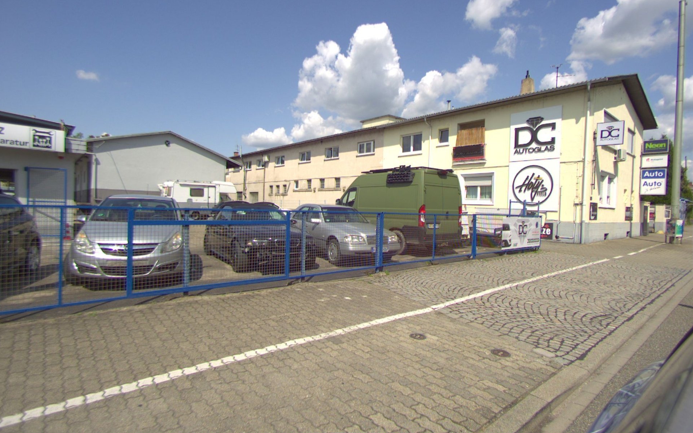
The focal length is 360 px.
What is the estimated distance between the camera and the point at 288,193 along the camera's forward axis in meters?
36.5

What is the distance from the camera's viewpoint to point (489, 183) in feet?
68.0

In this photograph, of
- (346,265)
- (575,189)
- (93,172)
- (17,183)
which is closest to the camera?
(346,265)

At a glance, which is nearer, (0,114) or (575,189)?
(575,189)

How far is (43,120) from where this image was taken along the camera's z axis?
5900 cm

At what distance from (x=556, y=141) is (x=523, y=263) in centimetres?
1097

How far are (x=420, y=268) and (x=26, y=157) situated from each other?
1207 cm

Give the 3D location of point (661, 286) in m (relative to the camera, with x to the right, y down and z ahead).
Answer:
(6.44, 1.39, 7.45)

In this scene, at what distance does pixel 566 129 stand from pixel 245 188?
35.0 m

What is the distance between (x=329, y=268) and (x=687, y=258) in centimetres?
1323

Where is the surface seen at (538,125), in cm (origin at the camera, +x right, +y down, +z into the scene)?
(985, -450, 1848)

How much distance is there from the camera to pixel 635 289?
712 cm

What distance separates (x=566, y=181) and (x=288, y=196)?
25.2 metres

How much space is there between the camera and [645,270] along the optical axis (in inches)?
372

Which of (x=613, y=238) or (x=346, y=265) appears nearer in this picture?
(x=346, y=265)

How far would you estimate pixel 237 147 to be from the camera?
5751 cm

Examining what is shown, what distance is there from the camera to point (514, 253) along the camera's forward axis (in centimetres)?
1207

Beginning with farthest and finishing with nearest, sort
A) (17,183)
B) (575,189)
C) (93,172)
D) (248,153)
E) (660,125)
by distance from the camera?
(248,153) > (93,172) > (660,125) > (575,189) > (17,183)

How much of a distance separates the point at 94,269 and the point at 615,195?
926 inches

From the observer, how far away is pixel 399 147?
25.5 metres

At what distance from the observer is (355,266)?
743 centimetres

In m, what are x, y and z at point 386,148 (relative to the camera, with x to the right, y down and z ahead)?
(2.90, -4.85, 26.49)

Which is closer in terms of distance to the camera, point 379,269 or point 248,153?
point 379,269
